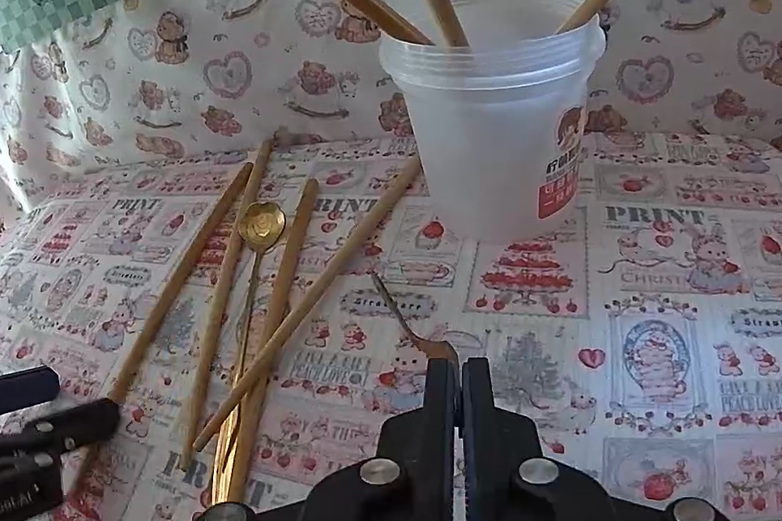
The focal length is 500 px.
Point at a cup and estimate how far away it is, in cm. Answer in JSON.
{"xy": [497, 108], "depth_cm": 18.6}
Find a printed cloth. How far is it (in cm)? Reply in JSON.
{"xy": [714, 328], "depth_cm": 19.0}
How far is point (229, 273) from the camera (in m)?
0.248
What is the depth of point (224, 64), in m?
0.287
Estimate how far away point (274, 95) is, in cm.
30.2
